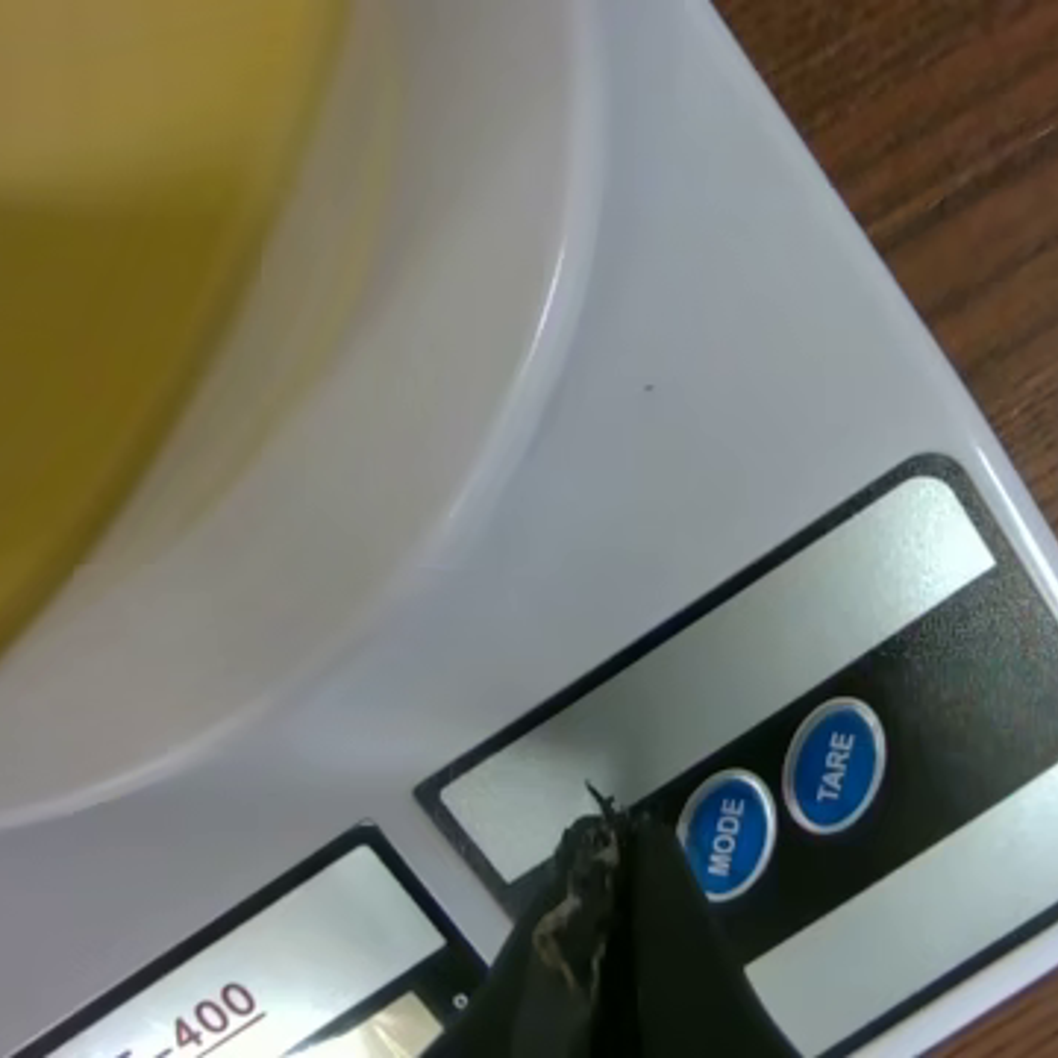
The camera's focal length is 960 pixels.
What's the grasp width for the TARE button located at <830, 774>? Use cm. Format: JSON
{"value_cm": 1.1}

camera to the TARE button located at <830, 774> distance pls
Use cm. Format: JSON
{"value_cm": 10.7}

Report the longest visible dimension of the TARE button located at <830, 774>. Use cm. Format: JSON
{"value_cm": 1.6}

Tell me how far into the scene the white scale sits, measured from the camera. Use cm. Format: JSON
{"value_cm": 10.3}

